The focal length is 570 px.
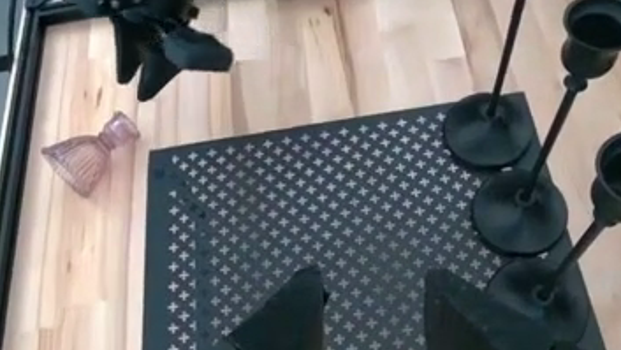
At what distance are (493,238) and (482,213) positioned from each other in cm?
2.0

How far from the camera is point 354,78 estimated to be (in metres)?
0.665

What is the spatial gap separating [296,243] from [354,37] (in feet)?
1.123

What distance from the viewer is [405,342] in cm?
39.1

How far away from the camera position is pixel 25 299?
592 mm

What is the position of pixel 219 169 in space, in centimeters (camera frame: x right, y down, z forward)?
(-7.6, -0.4, 47.6)

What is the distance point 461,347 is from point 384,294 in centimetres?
33.6

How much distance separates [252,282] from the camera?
16.84 inches

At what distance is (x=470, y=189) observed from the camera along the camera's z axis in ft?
1.435

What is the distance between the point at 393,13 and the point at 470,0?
3.77 inches

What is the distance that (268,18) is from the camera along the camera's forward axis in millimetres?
727

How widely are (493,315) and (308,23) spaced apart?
2.182 ft

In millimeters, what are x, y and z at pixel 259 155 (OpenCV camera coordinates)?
(-42, -16, 478)

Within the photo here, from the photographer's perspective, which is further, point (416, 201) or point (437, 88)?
point (437, 88)

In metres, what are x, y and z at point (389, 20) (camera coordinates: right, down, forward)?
(0.097, -0.188, 0.700)

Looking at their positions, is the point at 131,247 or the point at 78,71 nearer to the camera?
the point at 131,247

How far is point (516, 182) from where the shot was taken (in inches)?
16.54

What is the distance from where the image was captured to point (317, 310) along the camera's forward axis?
8.8 cm

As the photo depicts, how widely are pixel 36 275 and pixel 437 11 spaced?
54.8 centimetres

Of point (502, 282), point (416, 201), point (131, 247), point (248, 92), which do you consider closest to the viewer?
point (502, 282)

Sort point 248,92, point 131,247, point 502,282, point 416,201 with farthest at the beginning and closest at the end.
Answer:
point 248,92 → point 131,247 → point 416,201 → point 502,282

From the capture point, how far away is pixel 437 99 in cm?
63.7

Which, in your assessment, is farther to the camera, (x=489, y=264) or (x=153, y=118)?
(x=153, y=118)
